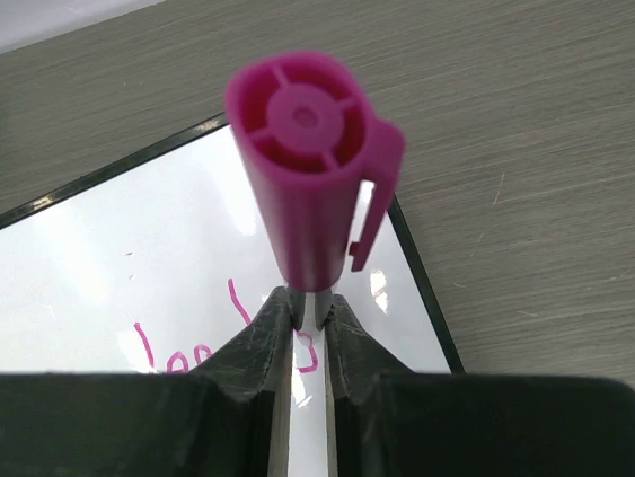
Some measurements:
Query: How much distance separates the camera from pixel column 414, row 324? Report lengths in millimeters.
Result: Looks like 186 millimeters.
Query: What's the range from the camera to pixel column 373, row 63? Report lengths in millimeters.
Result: Pixel column 373, row 63 sits about 398 millimeters away.
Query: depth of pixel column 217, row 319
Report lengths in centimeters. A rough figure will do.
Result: 19 centimeters from the camera.
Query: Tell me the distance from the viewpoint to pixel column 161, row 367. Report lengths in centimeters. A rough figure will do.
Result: 19 centimeters or so.
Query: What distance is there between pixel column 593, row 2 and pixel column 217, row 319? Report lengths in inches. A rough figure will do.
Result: I get 16 inches.
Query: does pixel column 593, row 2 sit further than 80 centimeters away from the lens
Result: no
